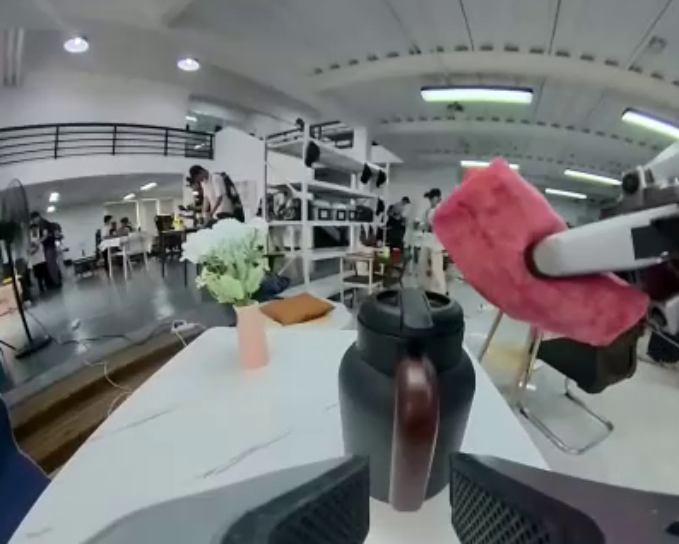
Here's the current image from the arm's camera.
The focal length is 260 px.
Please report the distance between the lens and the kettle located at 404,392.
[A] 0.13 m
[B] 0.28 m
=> A
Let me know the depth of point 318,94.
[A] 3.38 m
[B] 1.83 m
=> A
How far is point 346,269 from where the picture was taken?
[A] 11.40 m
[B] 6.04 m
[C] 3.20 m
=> C
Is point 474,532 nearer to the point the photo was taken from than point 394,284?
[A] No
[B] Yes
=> B
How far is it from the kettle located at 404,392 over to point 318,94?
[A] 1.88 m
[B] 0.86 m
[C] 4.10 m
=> C
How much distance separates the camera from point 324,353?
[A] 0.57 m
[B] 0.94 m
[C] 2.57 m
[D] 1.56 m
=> A
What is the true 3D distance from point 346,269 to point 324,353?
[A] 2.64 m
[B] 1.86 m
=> A
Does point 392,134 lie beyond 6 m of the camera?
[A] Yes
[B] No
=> B
